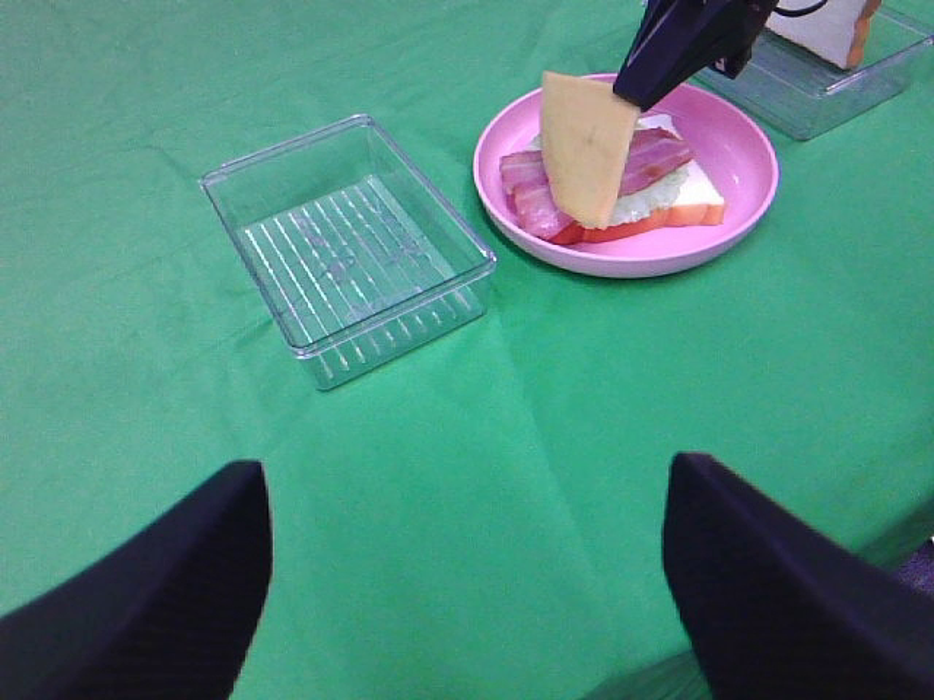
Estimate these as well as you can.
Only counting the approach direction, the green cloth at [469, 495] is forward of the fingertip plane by two hundred twenty-seven millimetres.
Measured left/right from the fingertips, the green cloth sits six millimetres to the right.
